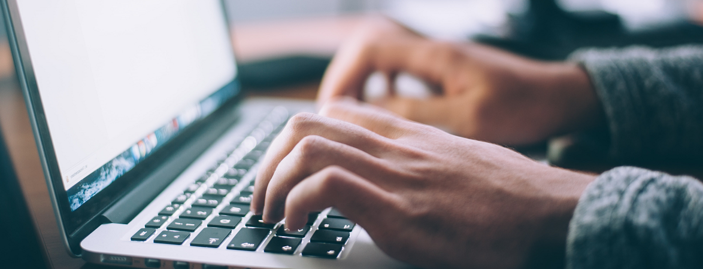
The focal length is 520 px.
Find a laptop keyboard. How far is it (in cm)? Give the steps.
Position in the image: (232, 213)
Edge pixels: (160, 211), (354, 223)
Span in the image = √((354 - 160)² + (223 - 211)²) = 194 px
Actual span ≈ 10.2 cm
Distance from the camera = focal length × actual span / span in the image = 520 × 10.2 / 194 = 27.3 cm
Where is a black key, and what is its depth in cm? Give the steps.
Position in the image: (248, 239)
Edge pixels: (227, 246), (270, 231)
Span in the image = √((270 - 227)² + (246 - 231)²) = 46 px
Actual span ≈ 2.2 cm
Distance from the camera = focal length × actual span / span in the image = 520 × 2.2 / 46 = 24.9 cm
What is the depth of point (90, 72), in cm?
28.1
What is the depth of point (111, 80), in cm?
29.7
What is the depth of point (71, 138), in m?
0.263
